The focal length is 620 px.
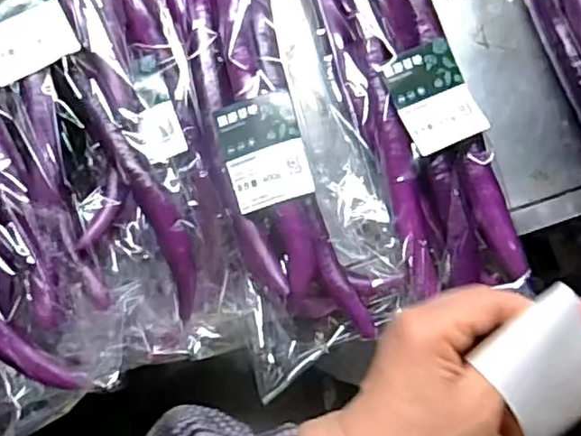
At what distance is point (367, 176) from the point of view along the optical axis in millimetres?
516

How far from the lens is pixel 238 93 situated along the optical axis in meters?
0.472

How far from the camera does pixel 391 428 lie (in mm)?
298

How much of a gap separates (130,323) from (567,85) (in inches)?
16.26

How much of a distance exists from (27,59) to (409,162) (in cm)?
28.3

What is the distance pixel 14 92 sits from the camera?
399mm

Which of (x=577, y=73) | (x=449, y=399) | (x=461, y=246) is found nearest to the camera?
(x=449, y=399)

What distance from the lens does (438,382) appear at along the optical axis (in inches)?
11.81

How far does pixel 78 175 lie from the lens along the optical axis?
0.451 meters

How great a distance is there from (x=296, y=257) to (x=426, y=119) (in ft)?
0.475

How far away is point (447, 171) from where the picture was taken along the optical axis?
476mm

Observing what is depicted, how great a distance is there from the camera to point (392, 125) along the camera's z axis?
0.480 m

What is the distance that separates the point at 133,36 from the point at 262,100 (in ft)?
0.383

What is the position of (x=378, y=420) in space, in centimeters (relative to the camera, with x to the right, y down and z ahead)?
(4.2, 9.6, 30.2)

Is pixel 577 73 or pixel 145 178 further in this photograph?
pixel 577 73

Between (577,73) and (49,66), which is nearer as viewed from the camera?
(49,66)

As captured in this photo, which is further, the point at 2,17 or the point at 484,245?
the point at 484,245

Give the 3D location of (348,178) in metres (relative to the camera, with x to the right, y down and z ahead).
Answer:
(0.048, -0.033, 0.520)

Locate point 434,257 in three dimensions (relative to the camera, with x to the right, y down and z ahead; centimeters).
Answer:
(11.1, 3.0, 48.4)

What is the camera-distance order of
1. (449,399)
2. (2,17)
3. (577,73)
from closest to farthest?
(449,399) < (2,17) < (577,73)

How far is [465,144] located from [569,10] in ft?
0.514

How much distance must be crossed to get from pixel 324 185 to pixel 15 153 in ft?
0.789

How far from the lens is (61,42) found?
0.419 meters
